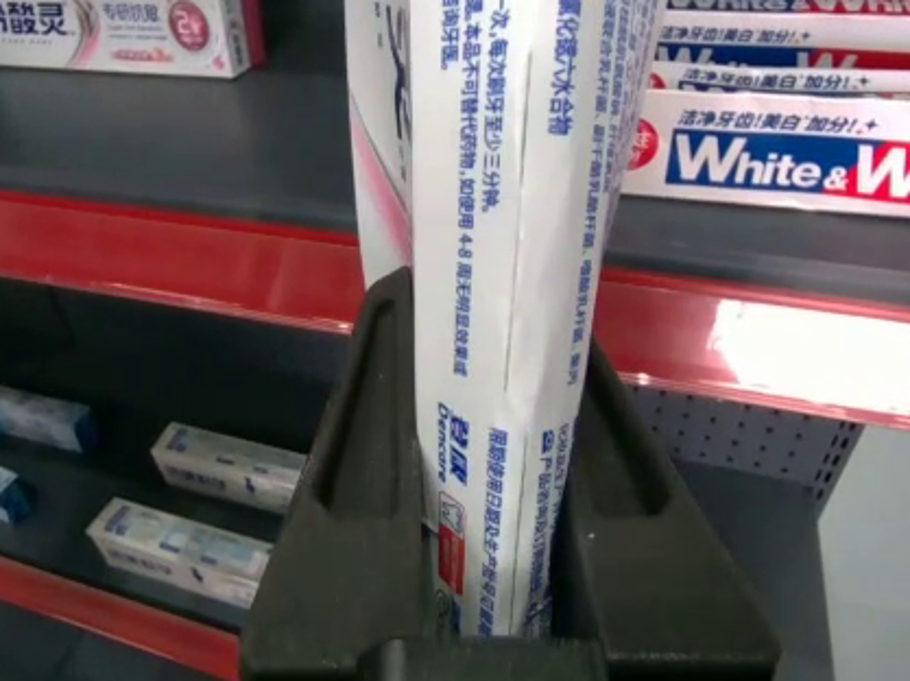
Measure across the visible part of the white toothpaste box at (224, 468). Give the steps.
Physical size ~ 6.2 cm
Endpoints: (217, 497), (232, 438)
Size in the image = sqrt((232 - 217)**2 + (497 - 438)**2) = 61 px
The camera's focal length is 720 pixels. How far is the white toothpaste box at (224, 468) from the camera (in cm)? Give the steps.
Depth = focal length * physical size / size in the image = 720 * 6.2 / 61 = 73.2 cm
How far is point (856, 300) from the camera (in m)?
0.233
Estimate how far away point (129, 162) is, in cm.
35.5
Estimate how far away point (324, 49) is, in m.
0.474
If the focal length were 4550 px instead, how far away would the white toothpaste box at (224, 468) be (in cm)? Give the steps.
Depth = focal length * physical size / size in the image = 4550 * 6.2 / 61 = 462.5 cm
